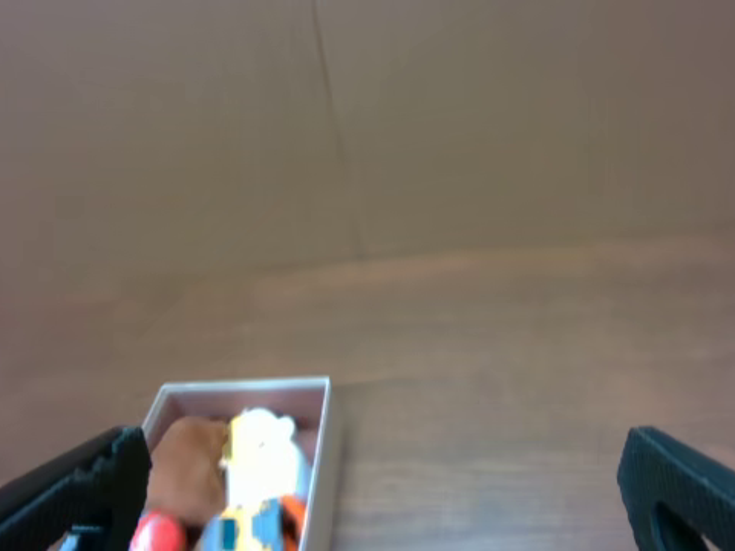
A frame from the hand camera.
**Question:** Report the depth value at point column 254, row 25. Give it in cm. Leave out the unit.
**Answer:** 61.2

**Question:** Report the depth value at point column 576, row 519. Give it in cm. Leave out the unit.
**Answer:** 46.3

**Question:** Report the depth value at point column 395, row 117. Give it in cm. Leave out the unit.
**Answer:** 67.6

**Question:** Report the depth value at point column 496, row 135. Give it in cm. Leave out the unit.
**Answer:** 68.4

